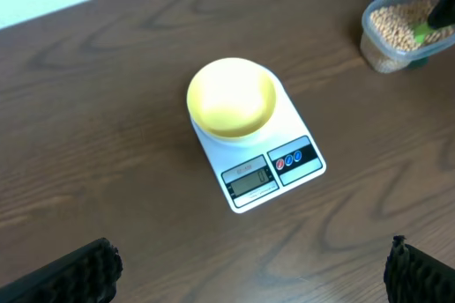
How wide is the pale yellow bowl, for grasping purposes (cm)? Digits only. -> 11.8
